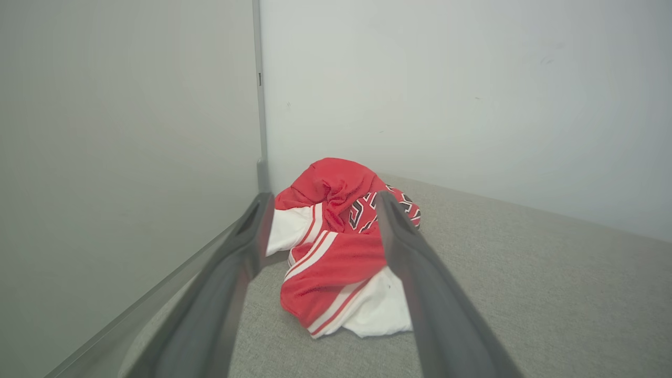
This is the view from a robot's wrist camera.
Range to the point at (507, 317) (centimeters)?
25.1 centimeters
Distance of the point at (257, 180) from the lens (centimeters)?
92.3 centimeters
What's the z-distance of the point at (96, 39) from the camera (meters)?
0.413 meters
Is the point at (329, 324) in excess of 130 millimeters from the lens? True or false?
True
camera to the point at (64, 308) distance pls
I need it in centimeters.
46.7 centimeters
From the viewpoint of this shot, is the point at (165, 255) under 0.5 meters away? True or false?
False
